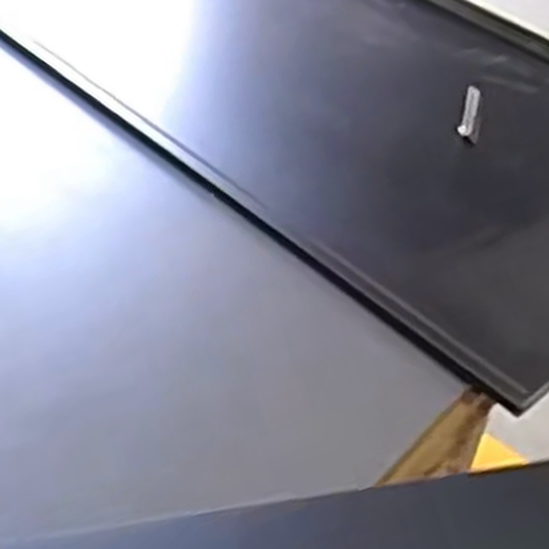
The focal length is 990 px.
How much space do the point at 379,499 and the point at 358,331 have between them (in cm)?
17.5

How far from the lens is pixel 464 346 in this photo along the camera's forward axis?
77.4cm

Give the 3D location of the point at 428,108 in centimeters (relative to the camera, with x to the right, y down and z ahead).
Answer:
(16.2, -17.5, 103.5)

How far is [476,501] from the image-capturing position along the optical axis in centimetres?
61.9

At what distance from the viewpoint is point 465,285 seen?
83.9 cm

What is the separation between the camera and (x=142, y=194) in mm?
872

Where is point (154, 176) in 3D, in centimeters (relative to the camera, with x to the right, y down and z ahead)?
(-10.8, -8.9, 89.1)

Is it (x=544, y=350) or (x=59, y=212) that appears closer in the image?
(x=544, y=350)

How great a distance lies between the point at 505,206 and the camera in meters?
0.923

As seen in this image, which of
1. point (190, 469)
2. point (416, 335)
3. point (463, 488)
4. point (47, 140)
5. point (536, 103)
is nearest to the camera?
point (463, 488)

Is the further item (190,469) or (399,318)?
(399,318)

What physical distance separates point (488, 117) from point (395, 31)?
0.606 feet

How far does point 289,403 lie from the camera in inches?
29.32

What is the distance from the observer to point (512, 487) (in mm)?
611

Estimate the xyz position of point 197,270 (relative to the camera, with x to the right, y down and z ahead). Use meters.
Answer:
(-0.064, -0.004, 0.816)

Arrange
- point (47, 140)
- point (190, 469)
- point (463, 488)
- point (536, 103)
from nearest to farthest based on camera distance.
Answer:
point (463, 488), point (190, 469), point (47, 140), point (536, 103)

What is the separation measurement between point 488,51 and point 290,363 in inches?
21.40

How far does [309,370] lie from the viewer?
0.764 metres

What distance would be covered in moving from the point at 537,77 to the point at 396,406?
0.512 m

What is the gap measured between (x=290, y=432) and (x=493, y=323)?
0.194 metres

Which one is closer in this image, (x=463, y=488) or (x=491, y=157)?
(x=463, y=488)

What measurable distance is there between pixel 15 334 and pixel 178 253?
0.486ft

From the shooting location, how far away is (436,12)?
1193 mm
